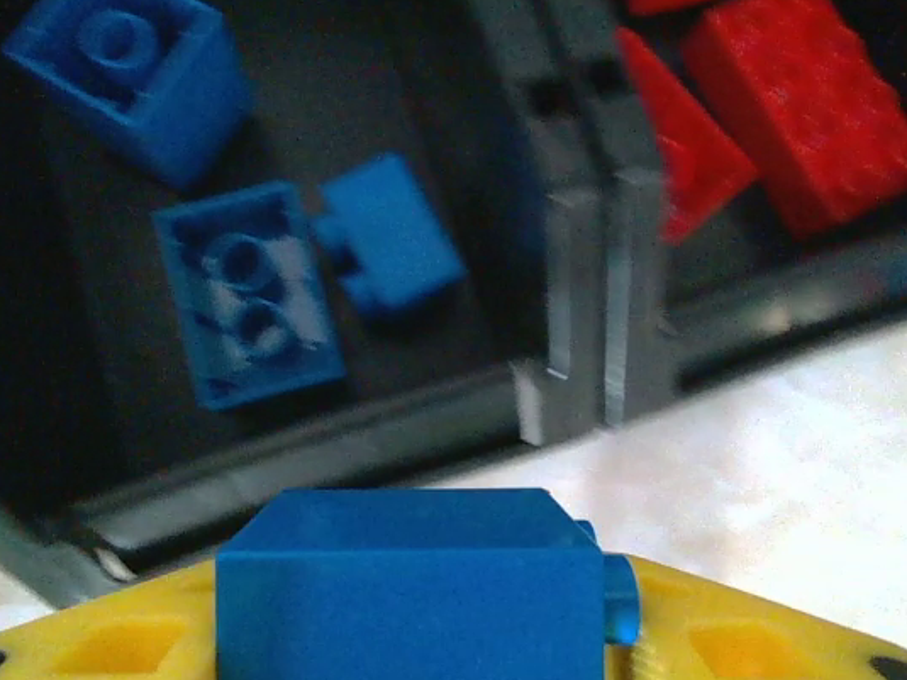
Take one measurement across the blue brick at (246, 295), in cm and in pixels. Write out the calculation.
Actual span ≈ 3.3 cm
Edge pixels: (178, 313), (318, 277)
Span in pixels = √((318 - 178)² + (313 - 277)²) = 145 px
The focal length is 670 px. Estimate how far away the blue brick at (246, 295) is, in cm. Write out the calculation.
Distance = focal length × actual span / span in pixels = 670 × 3.3 / 145 = 15.2 cm
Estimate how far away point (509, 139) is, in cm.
11.4
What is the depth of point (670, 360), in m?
0.13
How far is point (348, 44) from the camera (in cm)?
18.8
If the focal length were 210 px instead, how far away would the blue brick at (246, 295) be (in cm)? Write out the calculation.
Distance = focal length × actual span / span in pixels = 210 × 3.3 / 145 = 4.8 cm
